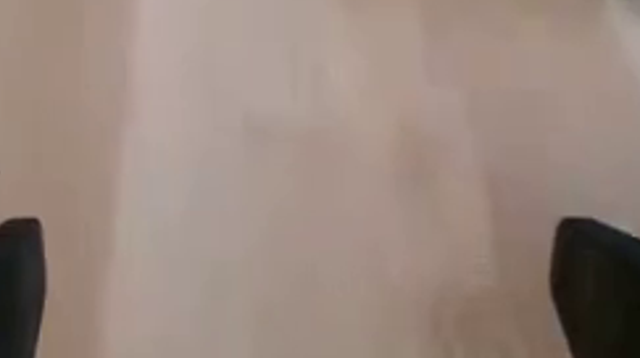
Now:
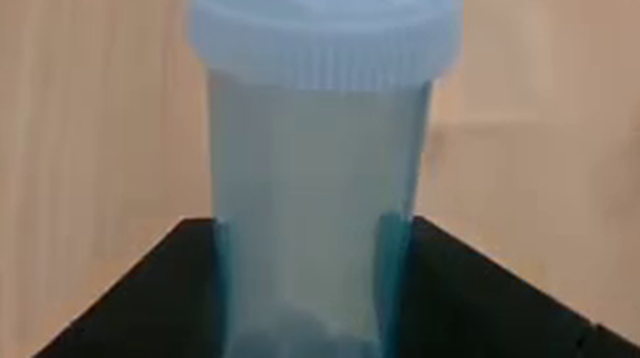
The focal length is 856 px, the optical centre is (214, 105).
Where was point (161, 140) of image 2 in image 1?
[48, 100]
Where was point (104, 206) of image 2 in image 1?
out of view
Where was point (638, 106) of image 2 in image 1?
[410, 133]
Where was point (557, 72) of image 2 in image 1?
[354, 102]
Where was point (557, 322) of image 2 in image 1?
on the gripper
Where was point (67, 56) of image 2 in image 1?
out of view
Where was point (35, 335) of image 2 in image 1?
out of view
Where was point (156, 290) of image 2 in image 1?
on the gripper
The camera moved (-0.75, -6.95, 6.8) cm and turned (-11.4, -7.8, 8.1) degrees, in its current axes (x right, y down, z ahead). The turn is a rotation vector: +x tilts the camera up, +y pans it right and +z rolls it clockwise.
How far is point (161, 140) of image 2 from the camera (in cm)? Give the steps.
Same point in image 1: (48, 100)
Lens distortion: small
Without the rotation = (48, 100) rotated by (11.4, 7.8, -8.1) degrees = (153, -55)
Shift in y = -55 − 140 = -195 px
Pixels from centre = -55 − 105 = -160 px
Depth = (focal length × move down − pixels from centre × move ahead) ÷ shift = (856 × (-6.95) − (-160) × 6.8) ÷ (-195) = (-5949.2 − (-1088)) ÷ (-195) = -4861.2 ÷ (-195) = 24.9 cm
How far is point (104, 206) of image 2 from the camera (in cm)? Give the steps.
Same point in image 1: out of view, so can't triangulate
Depth by eye ≈ 23.6 cm
